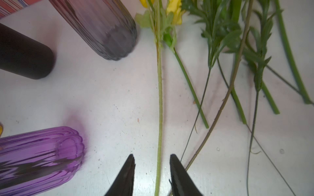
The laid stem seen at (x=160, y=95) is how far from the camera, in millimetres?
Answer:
201
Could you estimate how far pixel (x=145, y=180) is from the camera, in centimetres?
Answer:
19.6
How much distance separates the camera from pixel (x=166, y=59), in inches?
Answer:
8.8
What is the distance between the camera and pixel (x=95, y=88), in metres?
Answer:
0.265
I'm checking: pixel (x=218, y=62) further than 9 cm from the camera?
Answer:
yes
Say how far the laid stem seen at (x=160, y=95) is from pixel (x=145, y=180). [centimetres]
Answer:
14.5
